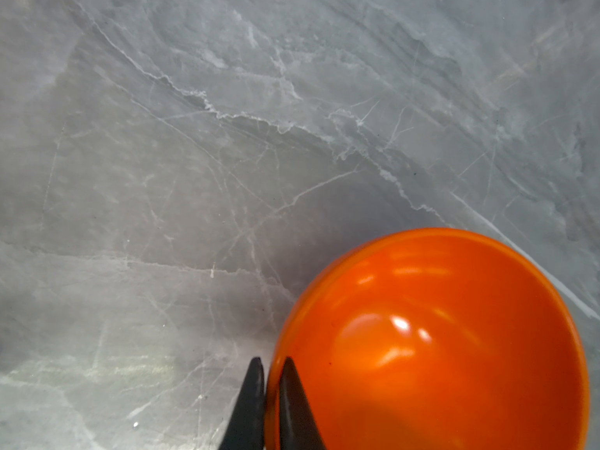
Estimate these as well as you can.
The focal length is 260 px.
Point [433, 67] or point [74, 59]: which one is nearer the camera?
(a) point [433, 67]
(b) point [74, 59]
(b) point [74, 59]
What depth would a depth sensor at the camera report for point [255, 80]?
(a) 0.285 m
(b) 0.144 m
(b) 0.144 m
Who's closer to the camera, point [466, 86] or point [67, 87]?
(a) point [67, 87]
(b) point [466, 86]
(a) point [67, 87]
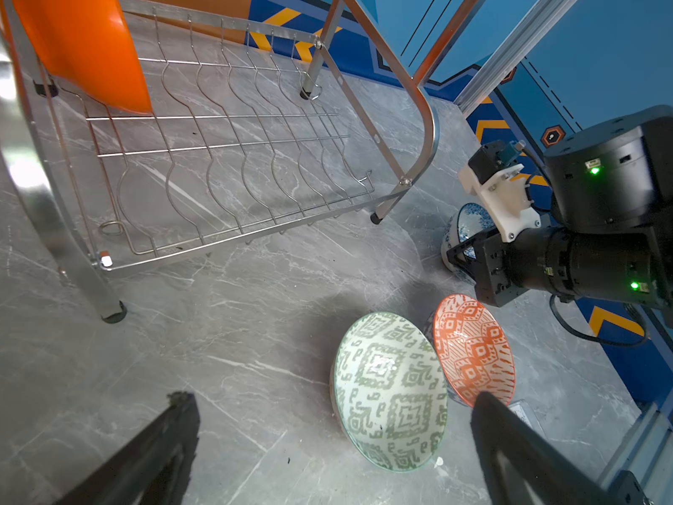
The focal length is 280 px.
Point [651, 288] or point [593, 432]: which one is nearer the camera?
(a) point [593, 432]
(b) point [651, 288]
(b) point [651, 288]
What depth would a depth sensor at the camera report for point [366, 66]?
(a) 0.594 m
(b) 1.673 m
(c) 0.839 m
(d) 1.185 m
(a) 0.594 m
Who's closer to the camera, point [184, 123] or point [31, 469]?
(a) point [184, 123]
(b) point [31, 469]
(b) point [31, 469]
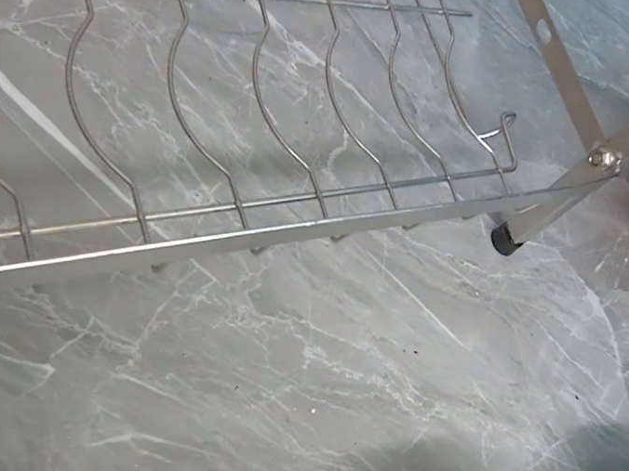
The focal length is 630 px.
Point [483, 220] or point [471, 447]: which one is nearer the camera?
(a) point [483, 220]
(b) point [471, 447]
(b) point [471, 447]
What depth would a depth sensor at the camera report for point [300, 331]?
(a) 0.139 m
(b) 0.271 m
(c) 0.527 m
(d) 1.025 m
(b) 0.271 m
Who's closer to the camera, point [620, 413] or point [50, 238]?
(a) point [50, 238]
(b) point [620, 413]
(a) point [50, 238]
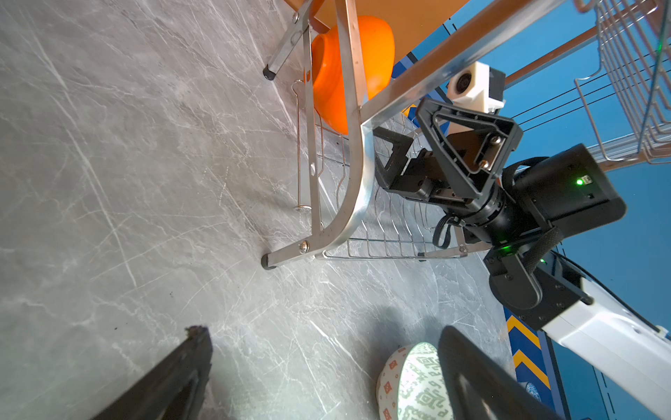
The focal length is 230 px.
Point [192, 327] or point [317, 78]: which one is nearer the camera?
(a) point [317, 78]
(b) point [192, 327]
(b) point [192, 327]
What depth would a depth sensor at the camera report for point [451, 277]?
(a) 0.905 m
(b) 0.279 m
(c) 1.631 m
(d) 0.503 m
(d) 0.503 m
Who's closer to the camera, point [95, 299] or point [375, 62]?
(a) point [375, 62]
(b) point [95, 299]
(b) point [95, 299]
